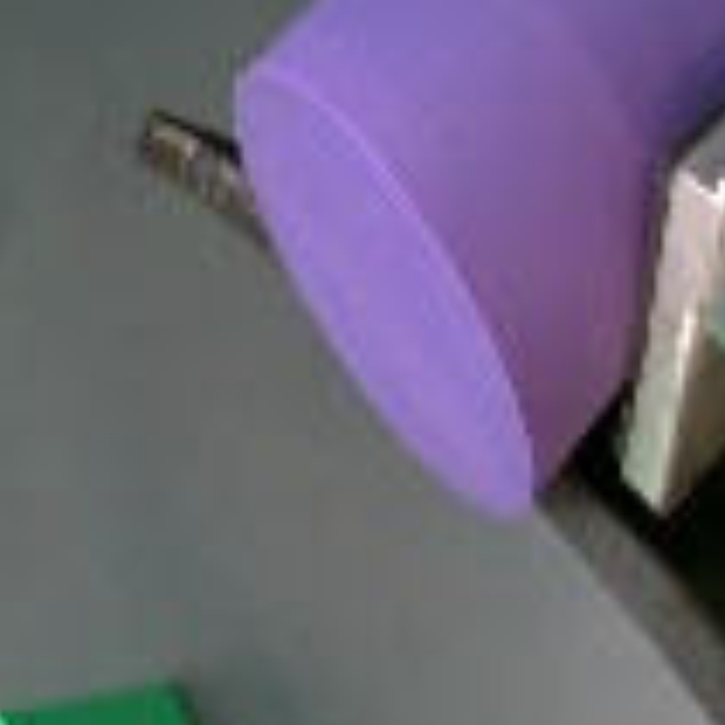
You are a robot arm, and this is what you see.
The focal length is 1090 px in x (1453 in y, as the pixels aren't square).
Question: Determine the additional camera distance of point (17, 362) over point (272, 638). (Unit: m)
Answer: 0.065 metres

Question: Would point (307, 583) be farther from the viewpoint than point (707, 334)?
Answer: Yes

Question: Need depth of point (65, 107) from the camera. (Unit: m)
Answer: 0.310 metres

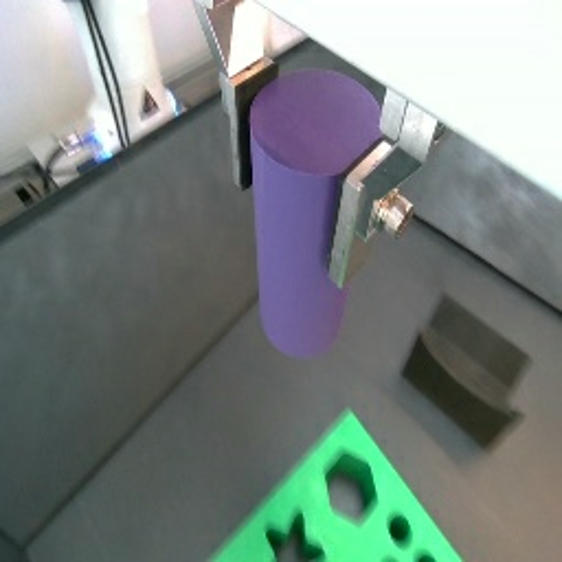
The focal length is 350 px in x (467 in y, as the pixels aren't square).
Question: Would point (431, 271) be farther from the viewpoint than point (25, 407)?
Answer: Yes

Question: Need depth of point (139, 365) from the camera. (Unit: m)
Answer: 0.424 metres

